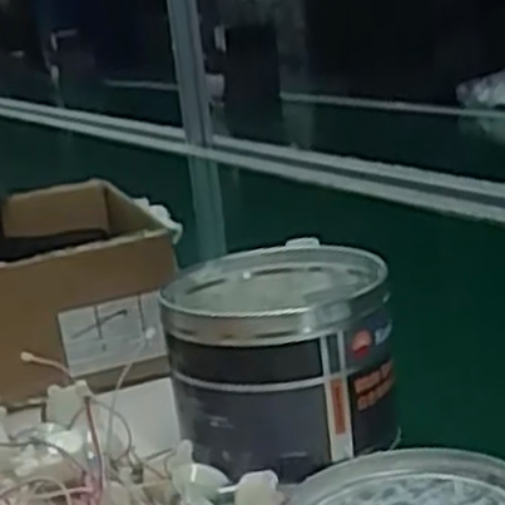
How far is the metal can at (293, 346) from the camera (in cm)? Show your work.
Opposite edges: (290, 240), (290, 483)
True size ≈ 14.0 cm
Size in the image = 483 - 240 = 243 px
Focal length ≈ 980 px
Distance = focal length * true size / size in the image = 980 * 14.0 / 243 = 56.5 cm
